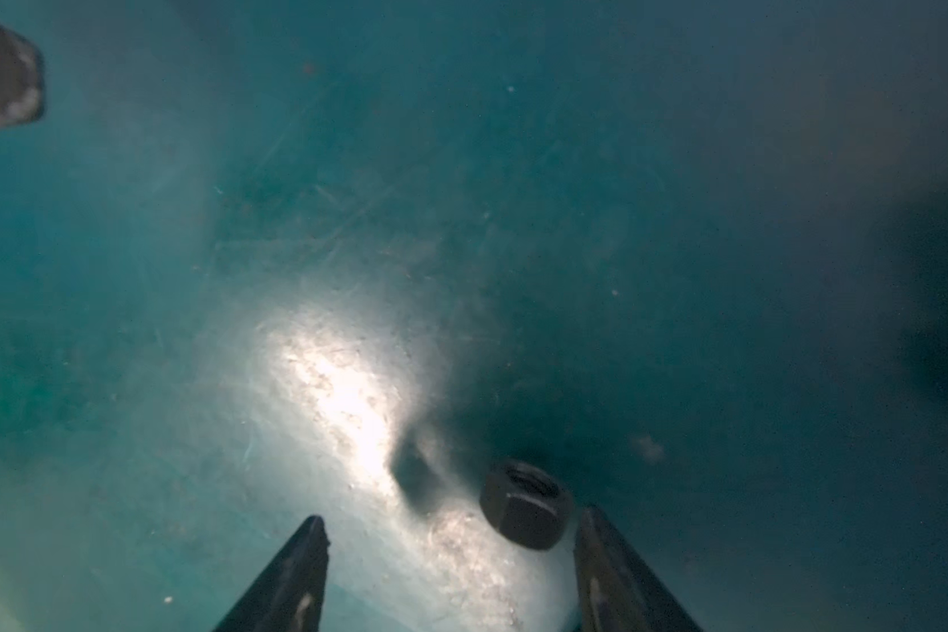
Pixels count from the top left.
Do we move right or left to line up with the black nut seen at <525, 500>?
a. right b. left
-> a. right
